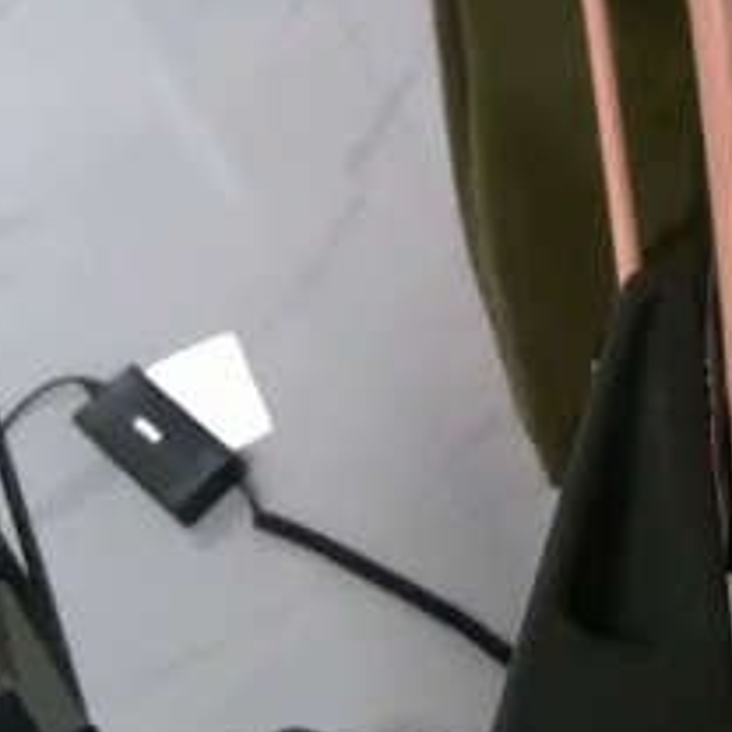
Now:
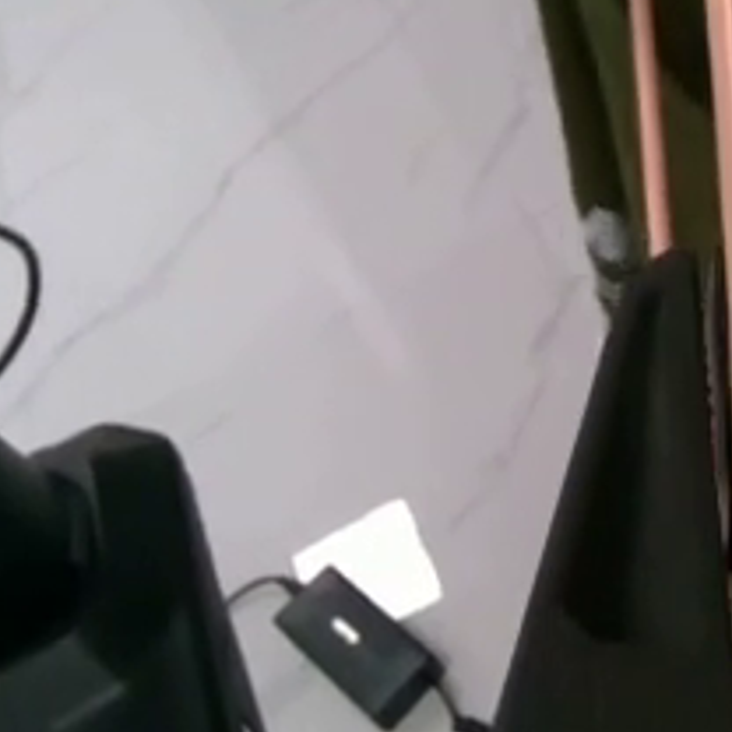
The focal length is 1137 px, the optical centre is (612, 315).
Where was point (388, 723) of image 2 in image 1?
[188, 518]
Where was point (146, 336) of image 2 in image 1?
out of view
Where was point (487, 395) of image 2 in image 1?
[302, 205]
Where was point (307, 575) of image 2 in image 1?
[109, 375]
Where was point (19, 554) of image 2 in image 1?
out of view
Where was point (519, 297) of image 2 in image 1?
[339, 108]
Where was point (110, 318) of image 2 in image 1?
out of view
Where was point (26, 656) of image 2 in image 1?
out of view
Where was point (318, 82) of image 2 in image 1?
out of view
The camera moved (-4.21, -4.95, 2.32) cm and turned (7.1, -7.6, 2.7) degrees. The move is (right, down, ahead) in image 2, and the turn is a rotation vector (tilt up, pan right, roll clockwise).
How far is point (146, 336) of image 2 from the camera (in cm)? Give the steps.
Same point in image 1: out of view, so can't triangulate
Estimated depth: about 171.0 cm
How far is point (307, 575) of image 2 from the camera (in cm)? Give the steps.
Same point in image 1: (109, 375)
Lens distortion: small
Corrected for the turn = (109, 375) rotated by (-7.1, 7.6, -2.7) degrees = (281, 531)
Disparity in y = 531 - 575 = -44 px
Pixels from centre = 531 - 315 = 216 px
Depth = (focal length * move down - pixels from centre * move ahead) / disparity = (1137 * (-4.95) - 216 * 2.32) / (-44) = (-5628.15 - 501.12) / (-44) = -6129.27 / (-44) = 139.3 cm
